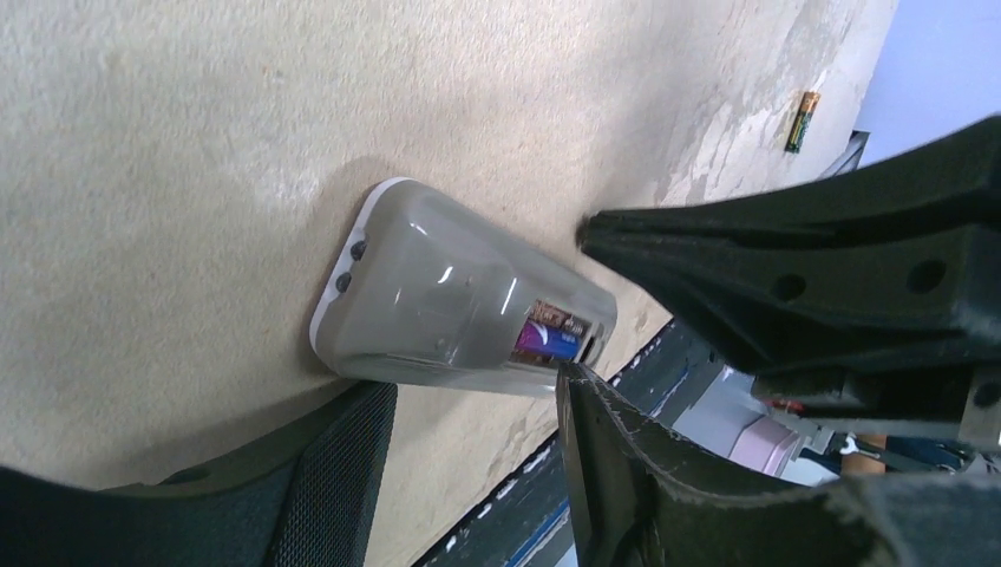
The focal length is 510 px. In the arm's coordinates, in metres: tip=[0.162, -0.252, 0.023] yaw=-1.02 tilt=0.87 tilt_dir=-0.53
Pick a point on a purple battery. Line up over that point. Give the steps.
Purple battery: at (543, 339)
Where the gripper would land: (477, 369)
Offset right in the image ~ 0.028 m
Offset up in the image ~ -0.002 m
Image right, in the arm's axes = (cos(yaw), sin(yaw)) = (cos(-1.02), sin(-1.02)) = (0.523, -0.852)
Image up, in the arm's axes = (-sin(yaw), cos(yaw)) = (0.852, 0.523)
Move = offset right * image right + offset up * image up = 0.028 * (0.523, -0.852) + (-0.002) * (0.852, 0.523) = (0.013, -0.025) m
Goal = tip + move = (0.162, -0.252) + (0.013, -0.025) = (0.175, -0.277) m
Distance to move = sqrt(0.013**2 + (-0.025)**2) = 0.028 m
Already lined up (within 0.02 m)? 0.028 >= 0.02, so no
